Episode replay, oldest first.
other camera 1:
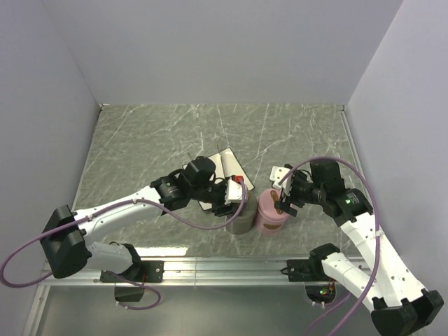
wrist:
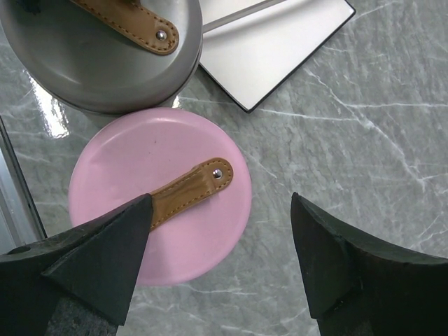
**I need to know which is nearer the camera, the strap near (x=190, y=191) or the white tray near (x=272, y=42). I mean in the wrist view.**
the strap

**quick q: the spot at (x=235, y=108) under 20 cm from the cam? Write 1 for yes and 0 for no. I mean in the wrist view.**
0

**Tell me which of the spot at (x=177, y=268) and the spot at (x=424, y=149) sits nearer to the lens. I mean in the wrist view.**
the spot at (x=177, y=268)

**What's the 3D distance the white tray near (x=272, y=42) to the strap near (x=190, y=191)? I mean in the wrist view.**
around 26.4 cm

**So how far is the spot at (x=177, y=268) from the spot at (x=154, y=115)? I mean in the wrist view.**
around 9.1 cm

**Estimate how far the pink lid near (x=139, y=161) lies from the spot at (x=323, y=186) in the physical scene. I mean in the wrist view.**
around 29.1 cm

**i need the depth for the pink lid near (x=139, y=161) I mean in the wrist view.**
around 15.2 cm

